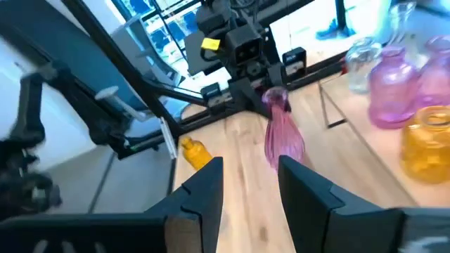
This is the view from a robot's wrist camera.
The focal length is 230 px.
[request] How far is the yellow vase at (x=425, y=133) from the end of the gripper fingers? Roughly is fine.
[reply] 26 cm
[request] hmm, the ribbed pink vase at (x=285, y=143)... left of my hand or right?
[reply] right
[request] Forward gap along the approach axis between gripper tips and the ribbed pink vase at (x=285, y=143)? Roughly is fine.
[reply] 22 cm
